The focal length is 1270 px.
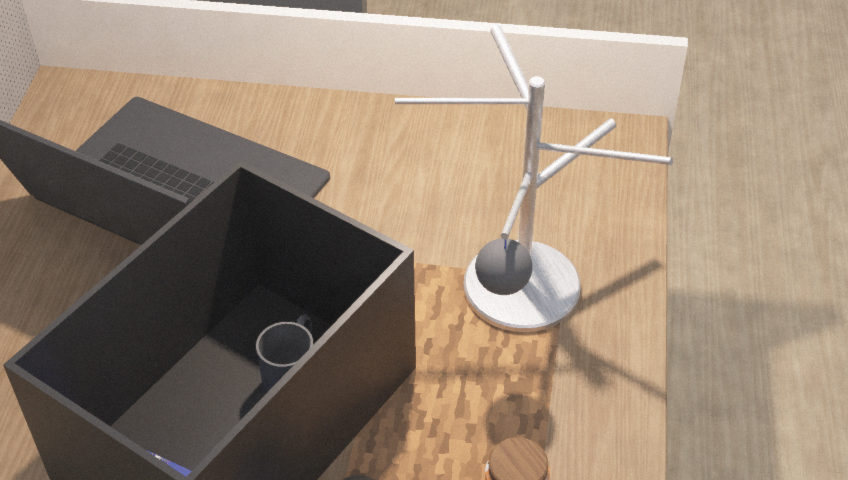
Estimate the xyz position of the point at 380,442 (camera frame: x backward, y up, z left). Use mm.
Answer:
(-1528, -244, 52)

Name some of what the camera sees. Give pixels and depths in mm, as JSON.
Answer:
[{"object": "laptop", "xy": [147, 155], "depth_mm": 1859}]

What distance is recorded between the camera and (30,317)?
1.67 meters

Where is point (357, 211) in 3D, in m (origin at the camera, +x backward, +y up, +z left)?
(-1.794, 0.040, 0.094)

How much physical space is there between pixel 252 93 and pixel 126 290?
0.60 meters

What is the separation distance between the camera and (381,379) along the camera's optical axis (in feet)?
5.01

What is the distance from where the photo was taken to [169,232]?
1473 mm

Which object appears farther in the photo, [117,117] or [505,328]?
[117,117]

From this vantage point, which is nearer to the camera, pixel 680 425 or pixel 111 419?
pixel 111 419

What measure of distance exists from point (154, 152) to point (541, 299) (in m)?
0.62

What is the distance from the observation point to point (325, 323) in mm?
1651

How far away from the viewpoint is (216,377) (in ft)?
5.23

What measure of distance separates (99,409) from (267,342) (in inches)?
8.38

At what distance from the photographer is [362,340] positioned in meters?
1.43

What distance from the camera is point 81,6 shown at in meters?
1.92

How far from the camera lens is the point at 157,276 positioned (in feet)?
4.89

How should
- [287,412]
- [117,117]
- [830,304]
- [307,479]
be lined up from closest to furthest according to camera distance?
[287,412] → [307,479] → [117,117] → [830,304]

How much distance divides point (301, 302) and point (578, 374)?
0.37 meters
